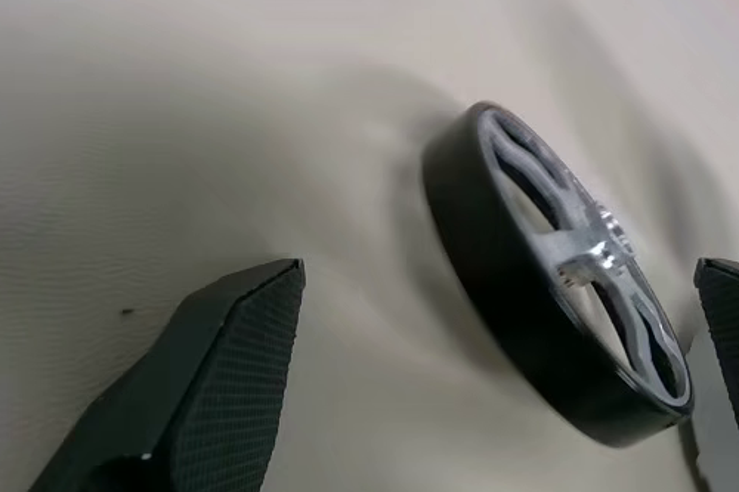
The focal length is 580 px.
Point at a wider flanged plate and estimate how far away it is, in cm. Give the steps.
Pixel: (488, 166)
Opposite edges: (455, 121), (652, 432)
Apparent size = sqrt((652 - 455)**2 + (432 - 121)**2) = 368 px
Real size ~ 7.9 cm
Depth = focal length * real size / apparent size = 580 * 7.9 / 368 = 12.5 cm
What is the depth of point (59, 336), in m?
0.08
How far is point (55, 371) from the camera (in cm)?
7.6
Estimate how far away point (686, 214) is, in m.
0.25
